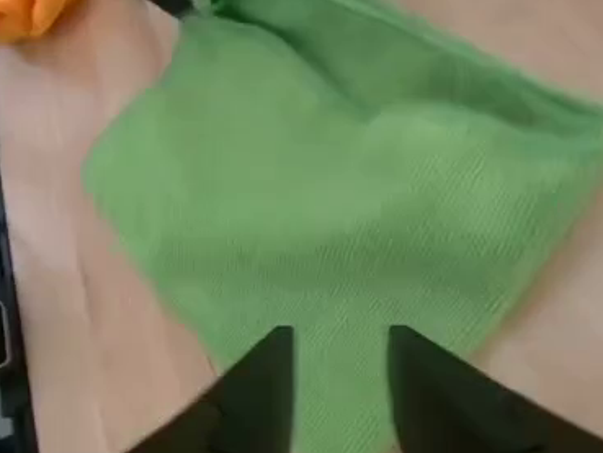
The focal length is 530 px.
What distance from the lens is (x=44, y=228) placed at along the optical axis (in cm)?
31.5

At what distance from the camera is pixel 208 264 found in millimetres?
234

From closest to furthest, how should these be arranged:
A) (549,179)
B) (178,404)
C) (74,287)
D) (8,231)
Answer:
(549,179)
(178,404)
(74,287)
(8,231)

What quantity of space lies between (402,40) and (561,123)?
6.8 centimetres

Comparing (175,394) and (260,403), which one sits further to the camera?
(175,394)

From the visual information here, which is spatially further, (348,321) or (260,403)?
(348,321)

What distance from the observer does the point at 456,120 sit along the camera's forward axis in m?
0.188

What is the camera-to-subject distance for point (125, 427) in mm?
243

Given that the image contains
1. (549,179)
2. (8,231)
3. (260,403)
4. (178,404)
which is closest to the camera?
(260,403)

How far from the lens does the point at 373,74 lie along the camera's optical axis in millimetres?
214

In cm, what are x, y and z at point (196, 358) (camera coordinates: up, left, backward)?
(-5.9, 4.6, -23.2)

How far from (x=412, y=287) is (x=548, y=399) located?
0.056 metres

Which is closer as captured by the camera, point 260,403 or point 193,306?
point 260,403

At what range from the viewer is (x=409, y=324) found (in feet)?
0.609

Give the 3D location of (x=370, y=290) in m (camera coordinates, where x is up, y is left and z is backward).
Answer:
(-0.024, -0.025, -0.195)

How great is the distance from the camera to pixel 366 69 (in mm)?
216

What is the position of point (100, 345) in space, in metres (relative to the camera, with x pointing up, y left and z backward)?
(-0.061, 0.102, -0.265)

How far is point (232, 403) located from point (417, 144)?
5.56 inches

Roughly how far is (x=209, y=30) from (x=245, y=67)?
0.032m

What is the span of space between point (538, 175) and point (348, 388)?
9.8 centimetres

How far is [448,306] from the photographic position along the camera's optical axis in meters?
0.181

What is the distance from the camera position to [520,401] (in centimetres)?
7.2

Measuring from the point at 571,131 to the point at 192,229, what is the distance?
0.507ft
